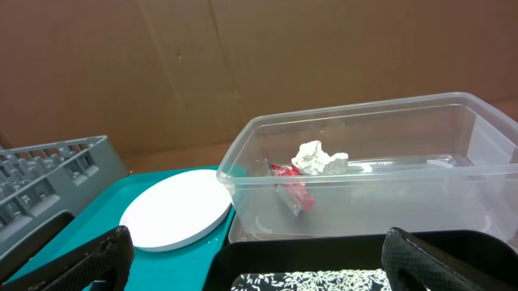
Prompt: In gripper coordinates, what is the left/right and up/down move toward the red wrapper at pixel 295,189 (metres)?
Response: You'd move 0.041m right and 0.089m down.

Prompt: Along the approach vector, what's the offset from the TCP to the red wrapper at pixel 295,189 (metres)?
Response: About 0.164m.

